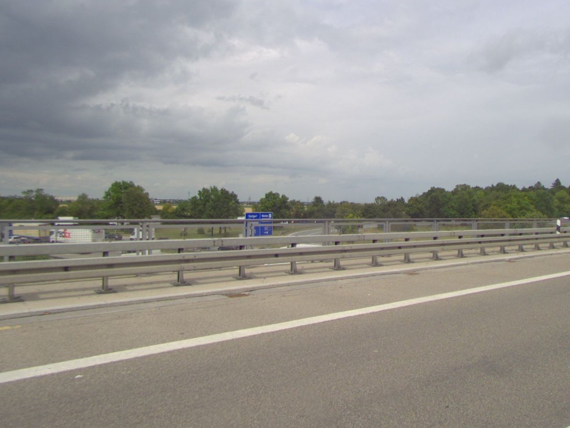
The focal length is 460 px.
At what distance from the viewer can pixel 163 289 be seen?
826 centimetres

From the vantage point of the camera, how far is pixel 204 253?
347 inches

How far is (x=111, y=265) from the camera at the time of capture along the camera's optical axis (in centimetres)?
793

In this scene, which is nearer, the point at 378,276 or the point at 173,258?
the point at 173,258

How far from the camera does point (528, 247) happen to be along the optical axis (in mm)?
17324

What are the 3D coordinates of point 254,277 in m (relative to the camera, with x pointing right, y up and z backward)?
(-0.61, -1.27, -9.59)

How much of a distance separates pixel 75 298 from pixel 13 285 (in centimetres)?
149

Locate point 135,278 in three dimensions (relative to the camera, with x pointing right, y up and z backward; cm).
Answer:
(-286, -120, -919)

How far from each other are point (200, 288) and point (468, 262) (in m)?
8.25

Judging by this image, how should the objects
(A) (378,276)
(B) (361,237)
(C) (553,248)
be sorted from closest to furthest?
(A) (378,276), (B) (361,237), (C) (553,248)

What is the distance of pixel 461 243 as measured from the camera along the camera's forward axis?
13748 millimetres

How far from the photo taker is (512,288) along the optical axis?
28.6ft

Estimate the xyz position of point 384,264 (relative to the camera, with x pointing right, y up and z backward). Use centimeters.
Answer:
(261, -128, -1188)

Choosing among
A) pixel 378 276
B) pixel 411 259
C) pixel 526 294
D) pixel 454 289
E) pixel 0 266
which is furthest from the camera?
pixel 411 259

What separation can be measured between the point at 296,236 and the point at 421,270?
12.0 feet

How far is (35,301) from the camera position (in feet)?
23.9

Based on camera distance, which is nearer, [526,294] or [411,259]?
[526,294]

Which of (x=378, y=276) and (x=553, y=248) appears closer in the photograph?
(x=378, y=276)

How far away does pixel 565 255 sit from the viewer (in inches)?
623

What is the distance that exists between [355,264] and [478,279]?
3.09 meters

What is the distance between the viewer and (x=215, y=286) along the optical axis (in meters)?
8.71

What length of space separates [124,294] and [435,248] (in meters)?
8.57

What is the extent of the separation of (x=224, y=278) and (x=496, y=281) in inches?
230
